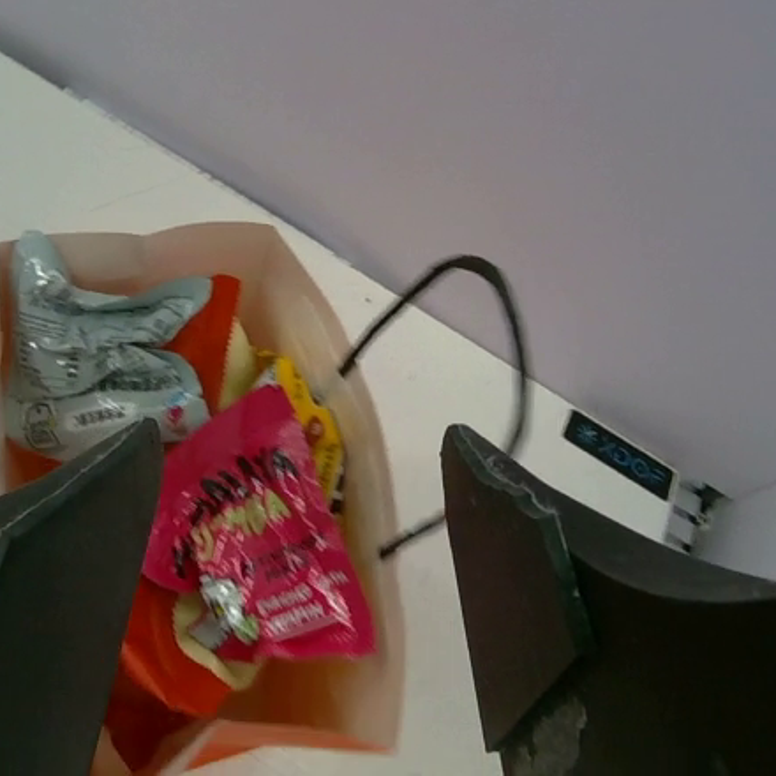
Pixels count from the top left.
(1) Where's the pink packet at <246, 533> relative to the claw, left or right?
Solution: left
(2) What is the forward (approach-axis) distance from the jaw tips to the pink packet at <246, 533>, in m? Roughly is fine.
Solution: 0.03 m
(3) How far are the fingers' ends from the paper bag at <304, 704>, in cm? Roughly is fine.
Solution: 14 cm
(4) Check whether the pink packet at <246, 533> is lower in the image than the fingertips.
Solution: yes
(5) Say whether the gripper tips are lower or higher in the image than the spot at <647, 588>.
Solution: higher
